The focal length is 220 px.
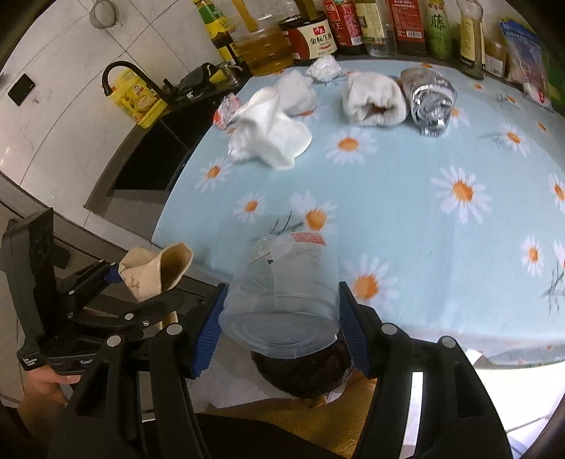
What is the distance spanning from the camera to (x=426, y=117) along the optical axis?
0.530ft

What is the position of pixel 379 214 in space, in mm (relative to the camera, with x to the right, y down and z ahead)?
(87, -17, 174)

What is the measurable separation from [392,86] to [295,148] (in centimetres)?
13.1

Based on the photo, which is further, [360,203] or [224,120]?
[224,120]

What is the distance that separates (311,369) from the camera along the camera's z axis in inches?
19.85

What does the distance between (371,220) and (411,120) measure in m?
0.150

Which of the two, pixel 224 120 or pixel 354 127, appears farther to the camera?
pixel 224 120

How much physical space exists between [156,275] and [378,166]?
0.719ft

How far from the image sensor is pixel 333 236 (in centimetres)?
18.3

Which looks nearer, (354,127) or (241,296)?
(241,296)

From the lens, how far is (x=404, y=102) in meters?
0.166

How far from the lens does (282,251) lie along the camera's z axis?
111mm

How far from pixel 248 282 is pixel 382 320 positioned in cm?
10.9

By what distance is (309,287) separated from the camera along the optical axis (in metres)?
0.093

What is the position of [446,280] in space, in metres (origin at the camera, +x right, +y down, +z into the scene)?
(0.129, 0.036, 0.129)

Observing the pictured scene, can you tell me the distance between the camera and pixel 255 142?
19.6cm

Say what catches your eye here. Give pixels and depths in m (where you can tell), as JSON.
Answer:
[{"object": "crushed bottle", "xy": [429, 102], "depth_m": 0.147}, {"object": "clear plastic cup", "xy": [283, 281]}]

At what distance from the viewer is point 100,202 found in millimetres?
511
